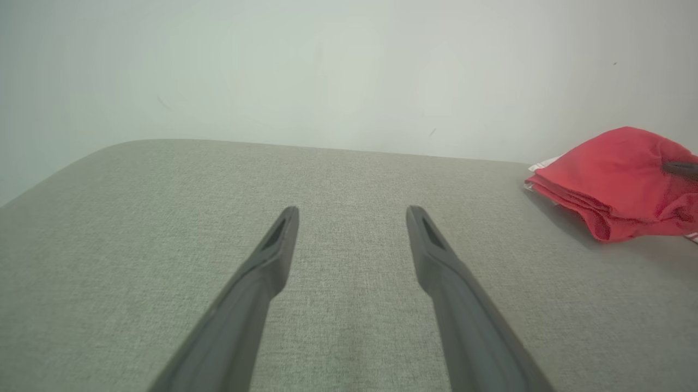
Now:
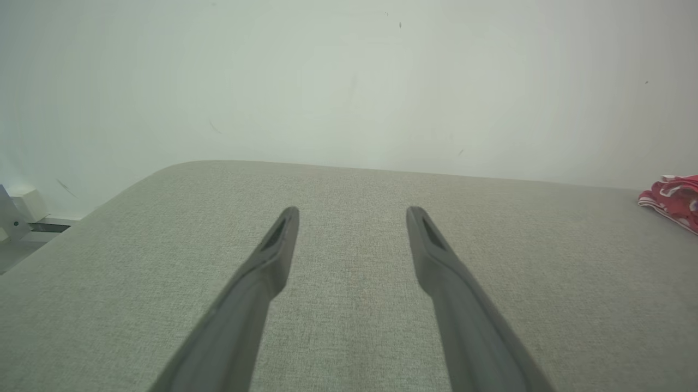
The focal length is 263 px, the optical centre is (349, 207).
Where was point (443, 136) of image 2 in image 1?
[414, 115]
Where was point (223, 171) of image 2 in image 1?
[169, 151]
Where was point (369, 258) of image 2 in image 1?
[328, 246]
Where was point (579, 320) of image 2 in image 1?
[549, 305]
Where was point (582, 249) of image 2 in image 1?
[551, 230]
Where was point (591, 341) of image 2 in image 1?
[561, 327]
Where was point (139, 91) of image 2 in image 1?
[72, 60]
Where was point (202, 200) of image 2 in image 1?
[139, 184]
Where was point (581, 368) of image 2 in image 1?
[551, 357]
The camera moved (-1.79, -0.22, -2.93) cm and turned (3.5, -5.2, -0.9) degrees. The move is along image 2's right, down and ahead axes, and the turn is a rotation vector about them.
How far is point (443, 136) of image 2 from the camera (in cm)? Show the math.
Match in image 1: (414, 115)
Lens distortion: small
Without the rotation = (414, 115) rotated by (-3.5, 5.2, 0.9) degrees = (440, 132)
Parallax in y = 132 - 136 = -4 px, too small to triangulate
Depth ~ 61.3 cm
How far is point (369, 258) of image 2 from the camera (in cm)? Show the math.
Match in image 1: (328, 246)
Lens distortion: small
Without the rotation = (328, 246) rotated by (-3.5, 5.2, 0.9) degrees = (351, 262)
Parallax in x = 351 - 369 = -18 px
Pixels from centre = 351 - 349 = 2 px
Depth = (focal length * move right - pixels from centre * move ahead) / parallax = (263 * (-1.79) - 2 * (-2.93)) / (-18) = (-470.77 - (-5.86)) / (-18) = -464.91 / (-18) = 25.8 cm
